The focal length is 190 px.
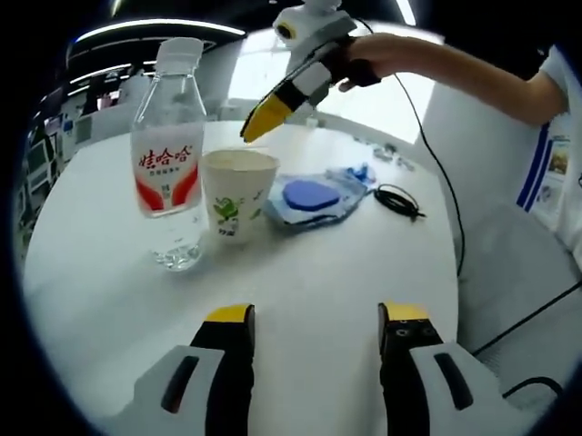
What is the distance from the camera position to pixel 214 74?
3187 mm

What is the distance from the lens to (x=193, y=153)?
99 millimetres

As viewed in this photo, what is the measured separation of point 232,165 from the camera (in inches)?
7.17

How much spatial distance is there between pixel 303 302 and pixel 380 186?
0.408 m

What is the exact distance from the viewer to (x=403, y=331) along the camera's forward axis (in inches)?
2.98

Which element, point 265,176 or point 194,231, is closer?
point 194,231

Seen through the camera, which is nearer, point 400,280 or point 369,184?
point 400,280

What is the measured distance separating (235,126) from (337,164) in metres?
0.578

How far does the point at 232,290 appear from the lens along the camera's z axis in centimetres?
14.0

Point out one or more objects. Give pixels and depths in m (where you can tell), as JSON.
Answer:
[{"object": "black cable", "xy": [400, 200]}, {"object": "white table", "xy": [327, 272], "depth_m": 0.184}, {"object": "blue disc", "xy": [315, 195], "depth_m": 0.296}, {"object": "white paper cup", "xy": [238, 193], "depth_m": 0.146}, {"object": "clear water bottle", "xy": [168, 173]}]

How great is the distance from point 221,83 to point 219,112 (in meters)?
1.586

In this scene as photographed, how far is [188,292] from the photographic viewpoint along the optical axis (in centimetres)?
12.3

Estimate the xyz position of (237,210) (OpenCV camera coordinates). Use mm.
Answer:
(-61, -11, 156)

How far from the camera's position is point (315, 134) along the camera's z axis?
106.3 cm

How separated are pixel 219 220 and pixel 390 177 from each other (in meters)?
0.610

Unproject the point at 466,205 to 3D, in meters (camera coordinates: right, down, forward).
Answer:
(1.905, -0.212, 1.756)

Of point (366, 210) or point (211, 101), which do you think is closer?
point (366, 210)

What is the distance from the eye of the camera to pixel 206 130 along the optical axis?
0.629 meters
